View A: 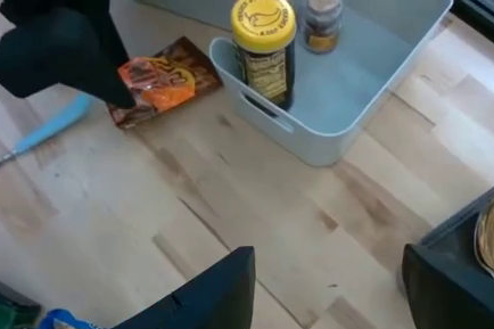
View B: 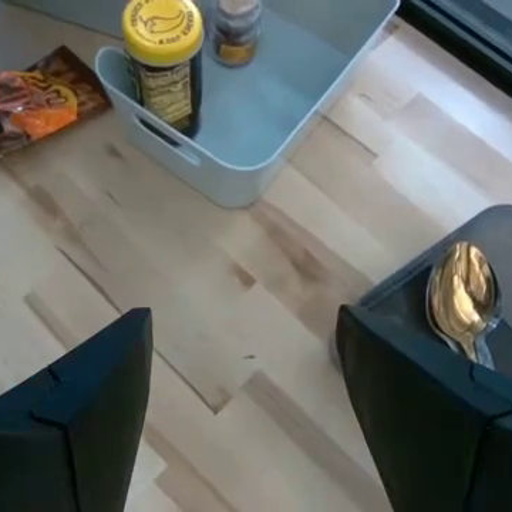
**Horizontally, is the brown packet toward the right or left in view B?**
Left

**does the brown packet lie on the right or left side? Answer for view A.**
Left

